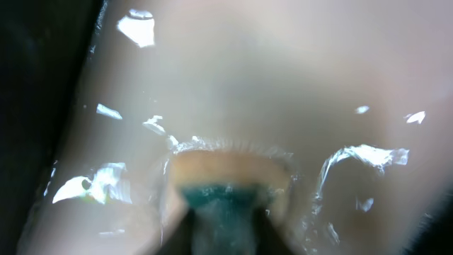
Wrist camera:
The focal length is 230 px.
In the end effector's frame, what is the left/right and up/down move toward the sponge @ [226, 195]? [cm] Needs 0.0 cm to the right and 0.4 cm up to point at the sponge @ [226, 195].
